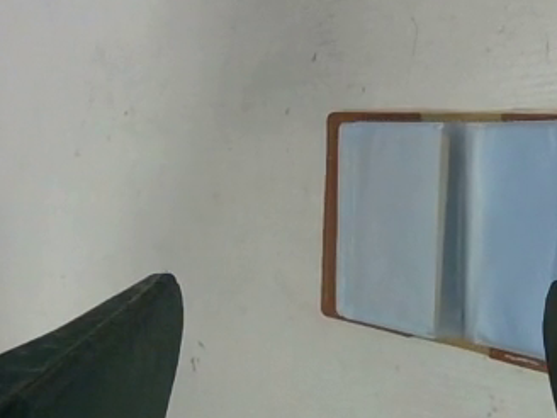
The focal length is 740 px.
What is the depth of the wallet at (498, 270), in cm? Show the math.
Real size ≈ 10.2 cm
Endpoints: (497, 356), (502, 113)
Apparent size = √((502 - 497)² + (356 - 113)²) = 243 px
Depth = focal length · real size / apparent size = 740 · 10.2 / 243 = 31.1 cm
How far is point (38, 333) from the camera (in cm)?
60.1
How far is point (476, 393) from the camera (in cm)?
33.0
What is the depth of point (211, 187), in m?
0.45
